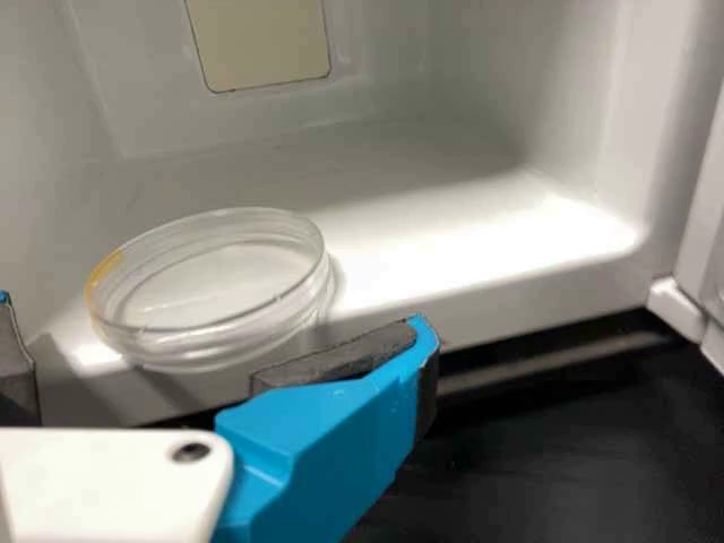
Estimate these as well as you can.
In camera coordinates, the surface at column 660, row 218 has a depth of 23 cm.
In camera coordinates, the surface at column 342, row 91 has a depth of 46 cm.
In camera coordinates, the surface at column 567, row 134 has a depth of 29 cm.
In camera coordinates, the surface at column 519, row 132 has a depth of 34 cm.
In camera coordinates, the surface at column 427, row 464 has a depth of 24 cm.
In camera coordinates, the surface at column 629, row 341 has a depth of 26 cm.
